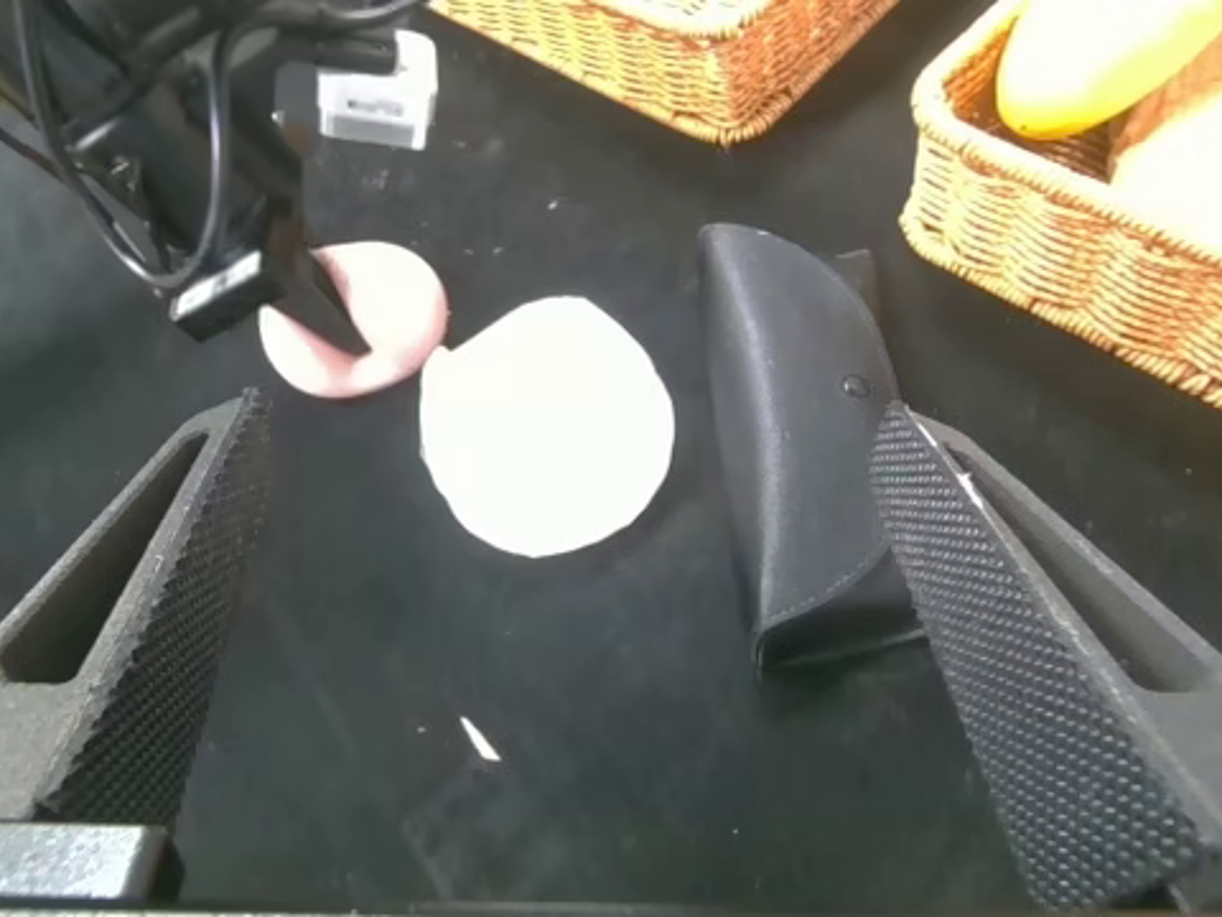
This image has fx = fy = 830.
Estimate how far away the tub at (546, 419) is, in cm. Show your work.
True span ≈ 10.2 cm
Opposite edges: (441, 490), (656, 369)
Span in pixels = √((656 − 441)² + (490 − 369)²) = 247 px
Distance from the camera = focal length × true span / span in pixels = 830 × 10.2 / 247 = 34.3 cm
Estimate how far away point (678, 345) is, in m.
0.364
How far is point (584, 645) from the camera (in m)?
0.316
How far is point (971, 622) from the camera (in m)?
0.101
